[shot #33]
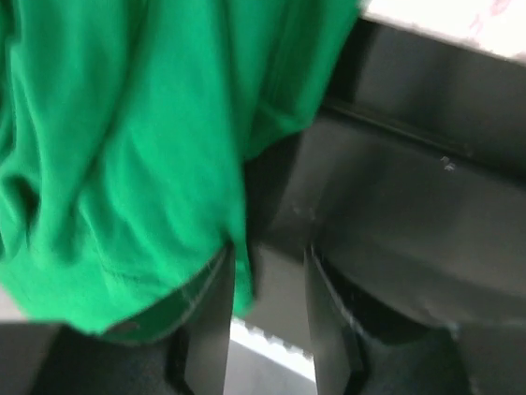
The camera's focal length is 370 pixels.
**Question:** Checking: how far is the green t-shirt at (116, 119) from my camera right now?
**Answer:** ~139mm

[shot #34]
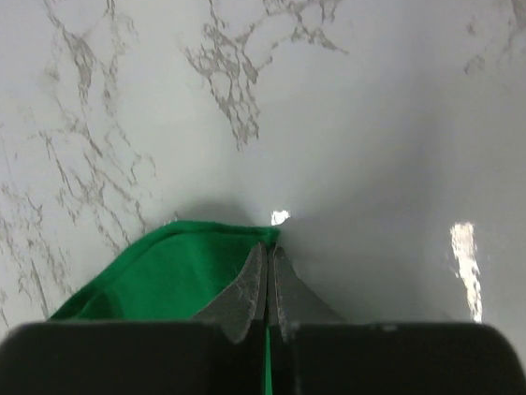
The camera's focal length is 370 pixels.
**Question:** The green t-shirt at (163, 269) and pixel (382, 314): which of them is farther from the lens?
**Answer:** the green t-shirt at (163, 269)

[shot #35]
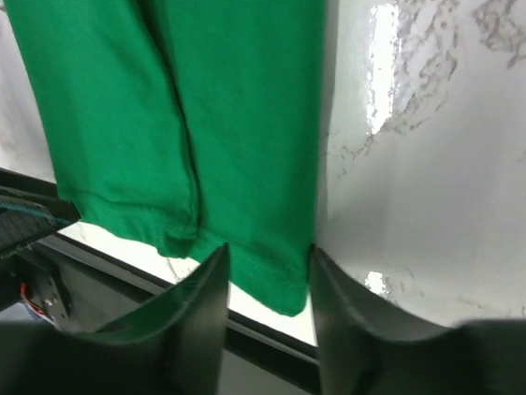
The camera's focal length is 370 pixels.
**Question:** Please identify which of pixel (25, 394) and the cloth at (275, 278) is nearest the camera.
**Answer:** pixel (25, 394)

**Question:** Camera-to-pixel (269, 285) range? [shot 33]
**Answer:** ~163mm

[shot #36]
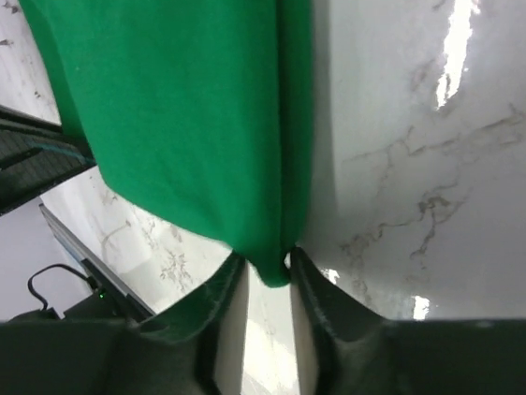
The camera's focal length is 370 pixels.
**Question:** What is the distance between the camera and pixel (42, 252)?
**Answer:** ~748mm

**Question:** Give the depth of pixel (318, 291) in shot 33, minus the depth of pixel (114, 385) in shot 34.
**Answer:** 73mm

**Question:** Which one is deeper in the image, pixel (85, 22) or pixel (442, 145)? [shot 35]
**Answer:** pixel (85, 22)

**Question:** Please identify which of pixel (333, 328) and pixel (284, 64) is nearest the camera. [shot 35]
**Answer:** pixel (333, 328)

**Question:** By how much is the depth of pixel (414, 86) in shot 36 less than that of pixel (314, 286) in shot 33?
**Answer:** 25mm

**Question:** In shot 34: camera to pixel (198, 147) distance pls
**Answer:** ~163mm

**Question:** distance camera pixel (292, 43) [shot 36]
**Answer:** ~100mm

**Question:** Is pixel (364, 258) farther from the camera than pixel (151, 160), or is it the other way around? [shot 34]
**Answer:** pixel (151, 160)

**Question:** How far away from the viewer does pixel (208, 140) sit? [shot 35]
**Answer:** ~152mm

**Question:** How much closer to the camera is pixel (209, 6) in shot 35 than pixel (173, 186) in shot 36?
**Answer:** 42mm

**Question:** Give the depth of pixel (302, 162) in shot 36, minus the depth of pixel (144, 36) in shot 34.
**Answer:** -46mm

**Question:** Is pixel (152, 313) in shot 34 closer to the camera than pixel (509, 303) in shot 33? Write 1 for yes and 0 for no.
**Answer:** 0

